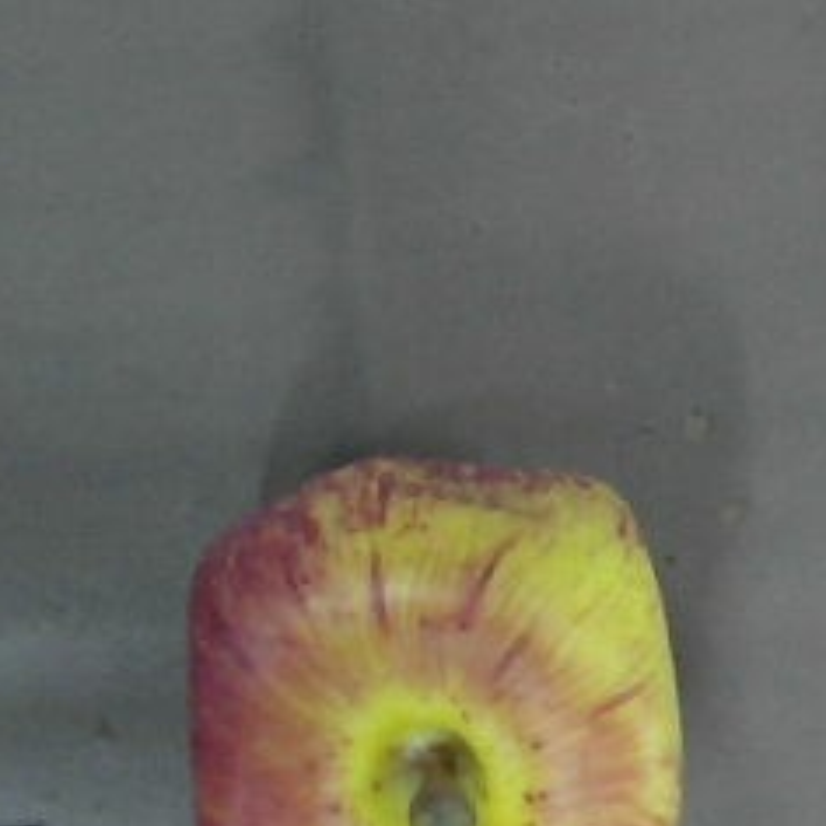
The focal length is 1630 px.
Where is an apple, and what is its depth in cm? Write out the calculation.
Pixel: (435, 715)
Opposite edges: (193, 760), (679, 741)
Size in the image = √((679 - 193)² + (760 - 741)²) = 486 px
Actual size ≈ 5.4 cm
Distance from the camera = focal length · actual size / size in the image = 1630 · 5.4 / 486 = 18.1 cm
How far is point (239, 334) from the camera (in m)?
0.237
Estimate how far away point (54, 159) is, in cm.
23.6
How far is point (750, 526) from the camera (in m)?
0.240
